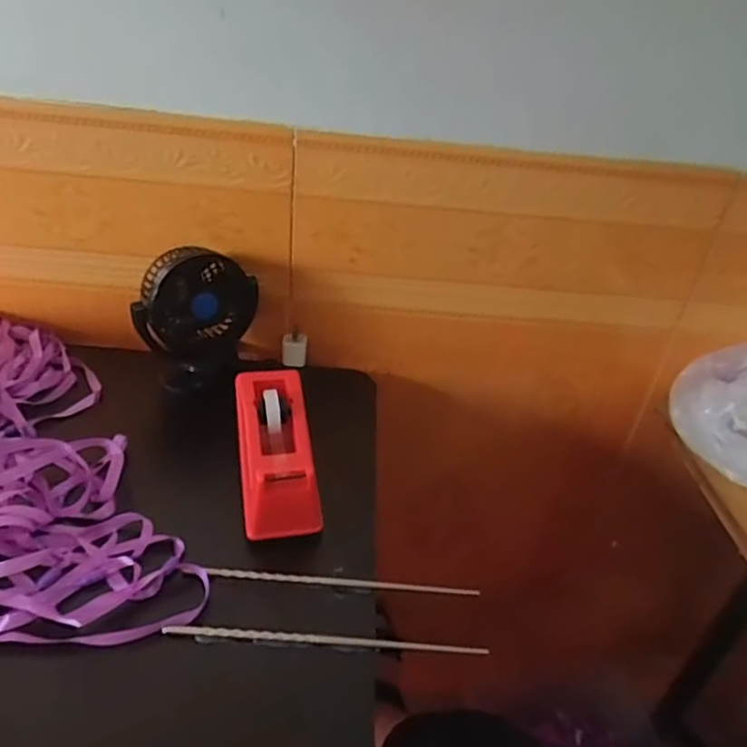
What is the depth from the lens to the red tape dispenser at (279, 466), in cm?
52.7
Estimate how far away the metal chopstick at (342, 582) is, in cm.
46.0
